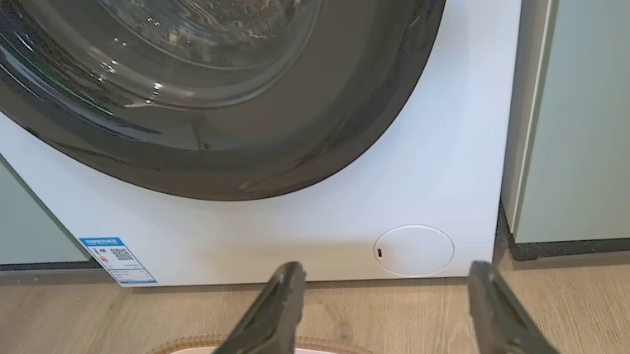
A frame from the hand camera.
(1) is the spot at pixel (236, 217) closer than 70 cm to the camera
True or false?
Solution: true
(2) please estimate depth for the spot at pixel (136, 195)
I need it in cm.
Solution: 56.2
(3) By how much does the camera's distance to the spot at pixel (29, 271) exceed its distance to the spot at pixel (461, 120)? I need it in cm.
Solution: 44.7
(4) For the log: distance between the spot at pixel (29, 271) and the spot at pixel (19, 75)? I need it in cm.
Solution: 56.5
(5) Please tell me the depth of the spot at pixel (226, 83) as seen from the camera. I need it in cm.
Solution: 44.3
